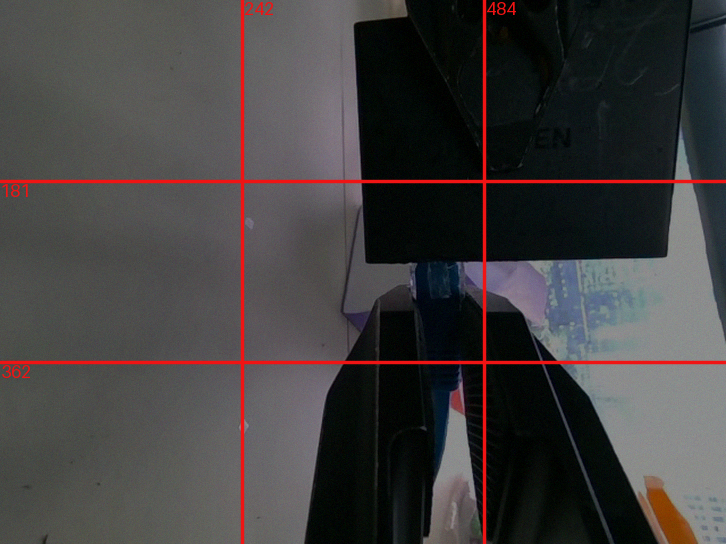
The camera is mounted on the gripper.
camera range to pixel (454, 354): 3 inches.
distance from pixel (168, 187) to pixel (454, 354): 6 inches.
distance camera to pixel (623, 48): 3 inches.
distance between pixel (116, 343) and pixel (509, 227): 5 inches.
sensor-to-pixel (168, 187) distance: 7 inches.
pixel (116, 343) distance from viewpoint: 6 inches.
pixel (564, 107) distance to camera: 3 inches.
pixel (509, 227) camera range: 3 inches.
